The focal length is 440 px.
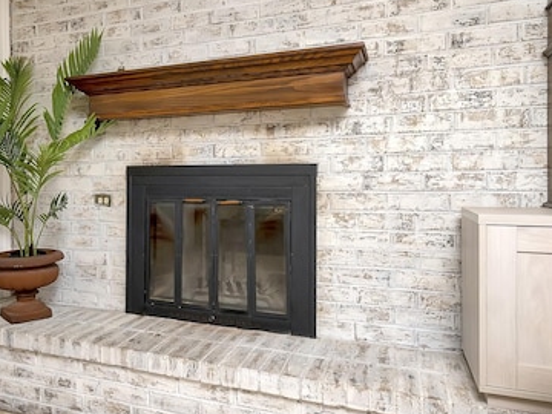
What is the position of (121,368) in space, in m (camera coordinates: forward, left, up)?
(1.91, 0.70, -0.73)

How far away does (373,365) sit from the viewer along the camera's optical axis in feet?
6.11

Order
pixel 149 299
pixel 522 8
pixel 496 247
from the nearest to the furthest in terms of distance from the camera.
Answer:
pixel 496 247 → pixel 522 8 → pixel 149 299

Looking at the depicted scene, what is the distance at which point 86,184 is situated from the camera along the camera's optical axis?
2.45 meters

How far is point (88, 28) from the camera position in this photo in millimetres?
2393

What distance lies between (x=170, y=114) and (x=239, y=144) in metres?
0.39

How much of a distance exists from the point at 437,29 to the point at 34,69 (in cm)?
225

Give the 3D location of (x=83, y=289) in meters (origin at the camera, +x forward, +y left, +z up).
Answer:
(2.47, 1.15, -0.49)

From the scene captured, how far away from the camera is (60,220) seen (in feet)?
8.20

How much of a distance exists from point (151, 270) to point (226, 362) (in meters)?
0.80

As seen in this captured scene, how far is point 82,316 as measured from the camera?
2.29 meters

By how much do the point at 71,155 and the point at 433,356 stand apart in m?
2.14

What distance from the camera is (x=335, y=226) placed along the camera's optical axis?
7.02 ft

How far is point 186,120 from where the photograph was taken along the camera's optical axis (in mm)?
2290

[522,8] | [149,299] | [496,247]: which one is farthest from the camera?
[149,299]

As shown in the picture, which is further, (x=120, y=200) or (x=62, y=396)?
(x=120, y=200)

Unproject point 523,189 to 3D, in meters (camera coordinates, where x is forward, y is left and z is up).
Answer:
(1.97, -0.98, 0.08)

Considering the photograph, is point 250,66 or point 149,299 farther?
point 149,299

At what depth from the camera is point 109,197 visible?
2.41 meters

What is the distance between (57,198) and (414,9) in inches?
82.1

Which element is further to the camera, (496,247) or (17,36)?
(17,36)

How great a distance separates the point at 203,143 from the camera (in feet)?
7.47

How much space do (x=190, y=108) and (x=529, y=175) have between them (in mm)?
1485
